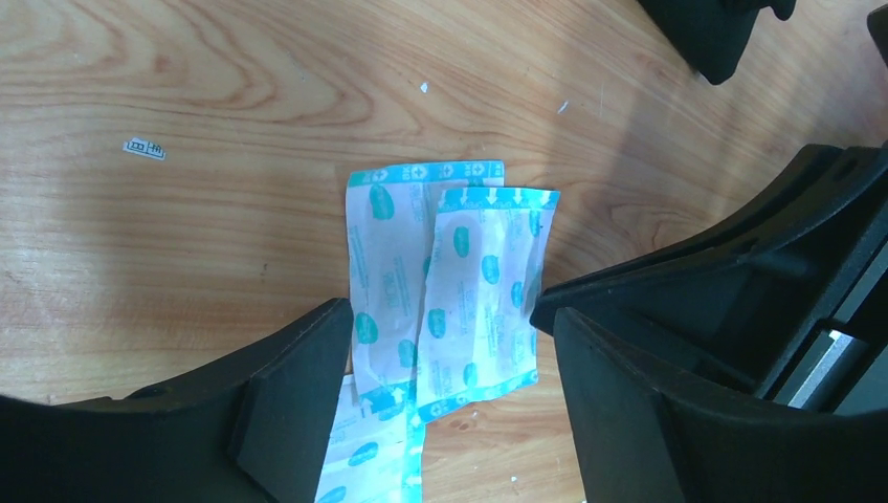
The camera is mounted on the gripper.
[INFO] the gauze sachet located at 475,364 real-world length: 0.09 m
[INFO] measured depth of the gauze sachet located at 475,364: 0.18 m
